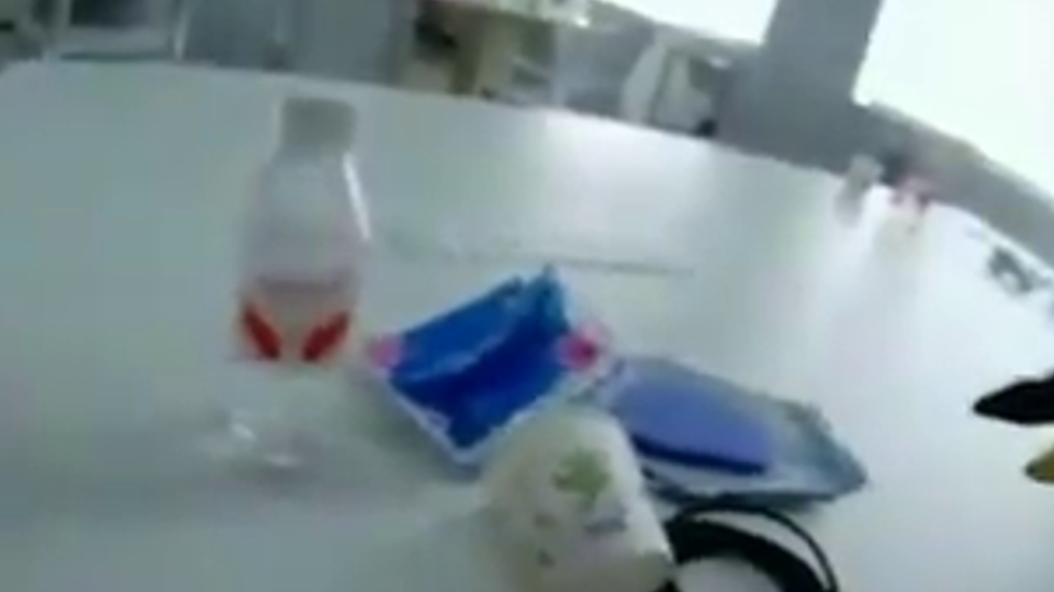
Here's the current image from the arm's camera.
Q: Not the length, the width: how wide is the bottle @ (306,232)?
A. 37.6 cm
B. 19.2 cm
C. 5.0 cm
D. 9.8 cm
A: C
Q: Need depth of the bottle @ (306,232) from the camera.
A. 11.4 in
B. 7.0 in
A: A
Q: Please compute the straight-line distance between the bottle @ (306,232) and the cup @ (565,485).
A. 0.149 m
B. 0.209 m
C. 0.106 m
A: A
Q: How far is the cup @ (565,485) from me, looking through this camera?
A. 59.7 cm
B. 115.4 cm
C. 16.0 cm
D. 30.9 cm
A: D
